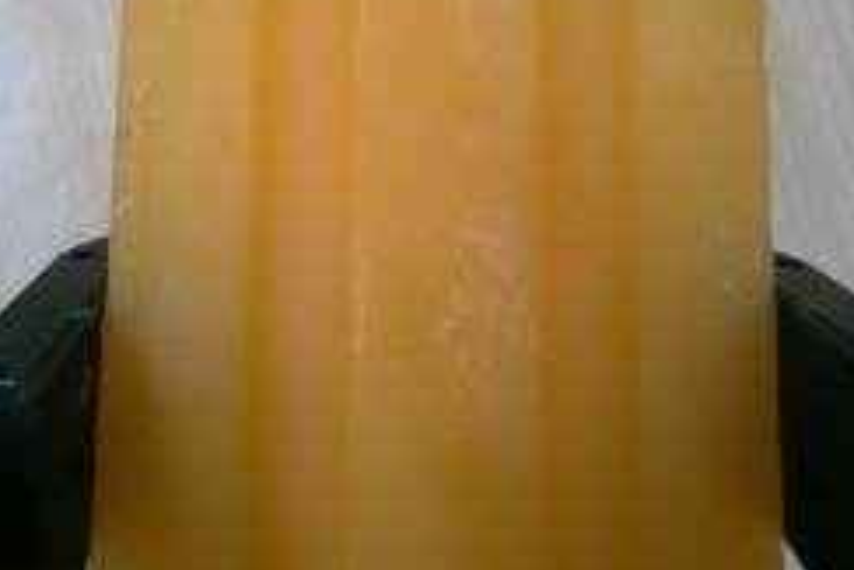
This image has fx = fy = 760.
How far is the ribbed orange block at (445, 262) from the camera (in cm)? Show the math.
True size ≈ 6.7 cm
Opposite edges: (110, 262), (771, 262)
Size in pixels = 771 - 110 = 661 px
Depth = focal length · true size / size in pixels = 760 · 6.7 / 661 = 7.7 cm
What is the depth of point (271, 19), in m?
0.079
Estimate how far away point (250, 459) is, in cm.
7.5
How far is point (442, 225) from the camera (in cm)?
7.4
